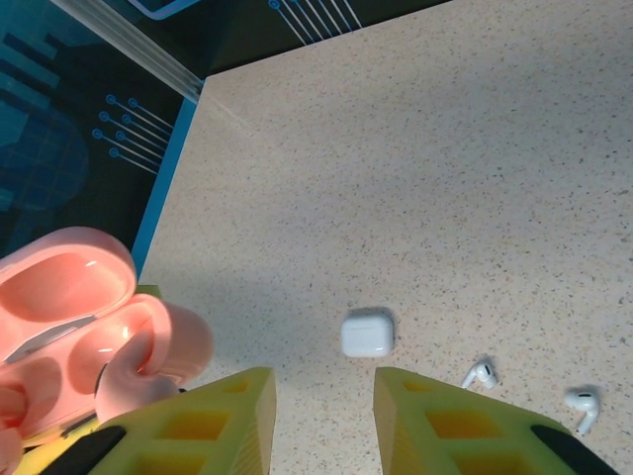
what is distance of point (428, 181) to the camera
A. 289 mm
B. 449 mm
B
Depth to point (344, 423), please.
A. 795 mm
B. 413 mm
B
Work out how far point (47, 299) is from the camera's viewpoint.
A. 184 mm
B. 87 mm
B
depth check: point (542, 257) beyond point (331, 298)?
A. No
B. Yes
A
